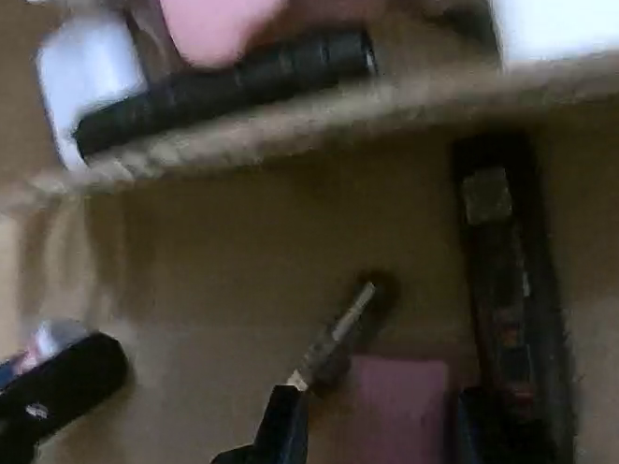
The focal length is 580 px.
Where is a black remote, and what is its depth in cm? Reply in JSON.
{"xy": [509, 285], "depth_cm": 11.9}
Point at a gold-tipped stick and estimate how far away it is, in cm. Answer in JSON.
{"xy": [346, 331], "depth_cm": 13.7}
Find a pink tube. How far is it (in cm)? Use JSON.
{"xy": [397, 442], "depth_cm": 12.2}
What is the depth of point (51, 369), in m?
0.134
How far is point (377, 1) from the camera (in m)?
0.136
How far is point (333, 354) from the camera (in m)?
0.137
